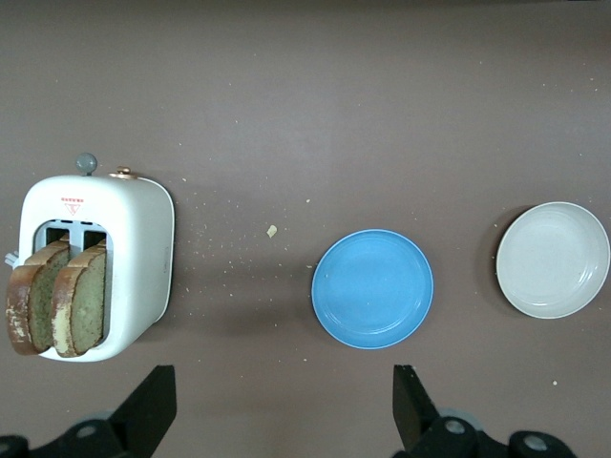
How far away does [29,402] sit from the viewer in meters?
0.600

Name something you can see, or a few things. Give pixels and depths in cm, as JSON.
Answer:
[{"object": "beige plate", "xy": [553, 259], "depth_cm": 62.3}]

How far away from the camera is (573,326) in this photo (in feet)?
2.123

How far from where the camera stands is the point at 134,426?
0.116 m

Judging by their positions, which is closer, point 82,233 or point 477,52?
point 82,233

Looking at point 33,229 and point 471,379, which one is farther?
point 471,379

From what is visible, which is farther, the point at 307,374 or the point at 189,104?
the point at 307,374

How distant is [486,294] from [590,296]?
171 mm

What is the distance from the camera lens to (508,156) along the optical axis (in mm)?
605

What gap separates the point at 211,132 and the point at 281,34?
0.182 meters

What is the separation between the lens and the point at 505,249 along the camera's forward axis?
1.994 ft

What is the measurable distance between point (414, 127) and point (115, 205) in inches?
17.61

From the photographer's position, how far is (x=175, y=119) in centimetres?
56.5

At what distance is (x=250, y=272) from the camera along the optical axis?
0.600m

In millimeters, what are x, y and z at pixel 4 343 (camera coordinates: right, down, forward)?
(-486, 177, 586)

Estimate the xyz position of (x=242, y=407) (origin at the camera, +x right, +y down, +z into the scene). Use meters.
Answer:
(-0.112, 0.298, 0.626)

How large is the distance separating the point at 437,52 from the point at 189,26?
15.12 inches

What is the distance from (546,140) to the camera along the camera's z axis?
60.6 cm
